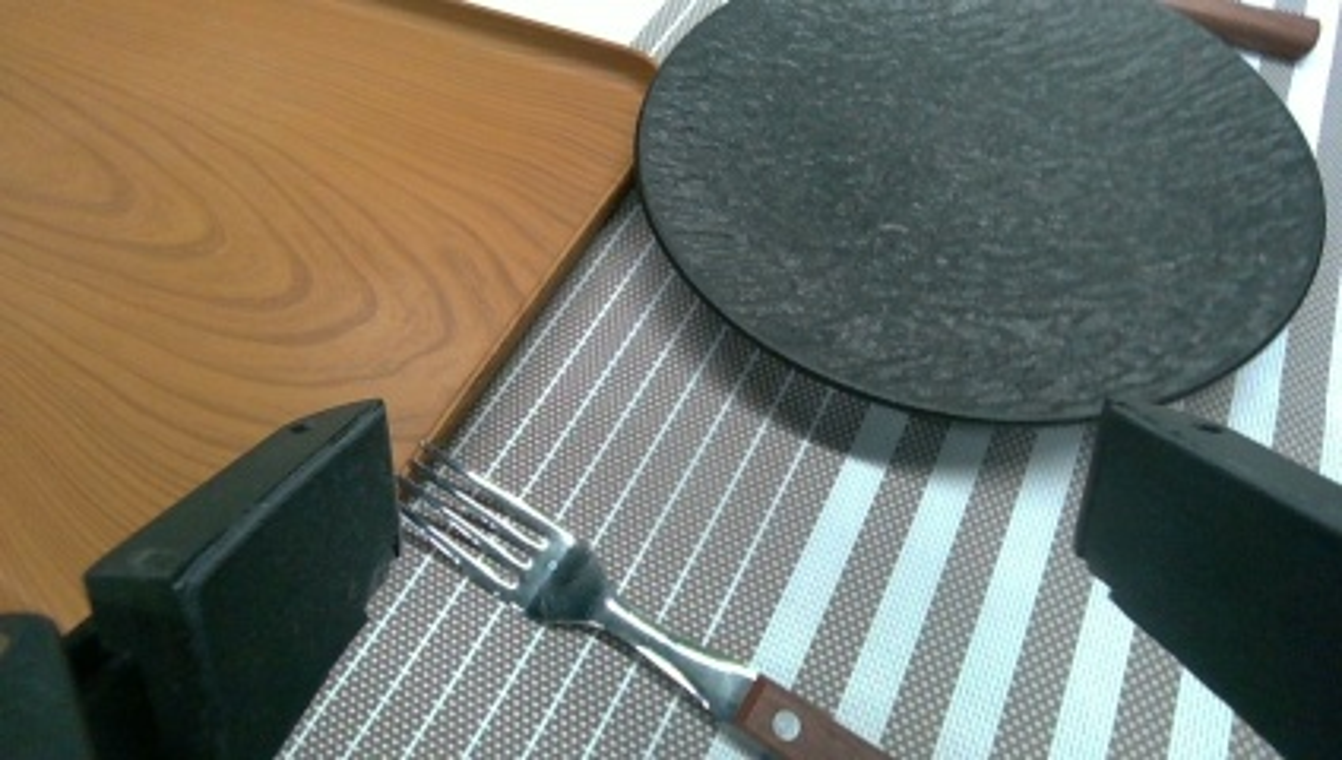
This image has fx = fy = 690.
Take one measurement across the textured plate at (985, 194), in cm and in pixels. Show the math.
True size ~ 19.4 cm
Edge pixels: (650, 210), (1321, 210)
Apparent size = 1321 - 650 = 671 px
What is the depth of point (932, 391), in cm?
17.9
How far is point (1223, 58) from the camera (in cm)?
23.0
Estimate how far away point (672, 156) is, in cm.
22.7
